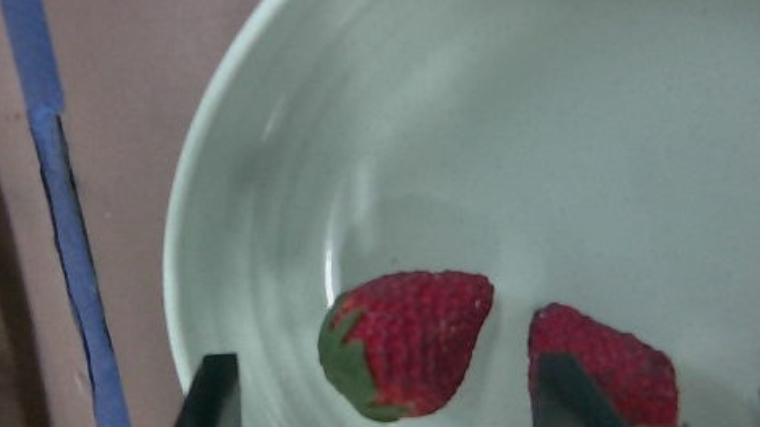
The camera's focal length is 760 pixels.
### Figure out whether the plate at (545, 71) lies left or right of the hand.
Right

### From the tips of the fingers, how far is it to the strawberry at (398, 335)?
1.2 centimeters

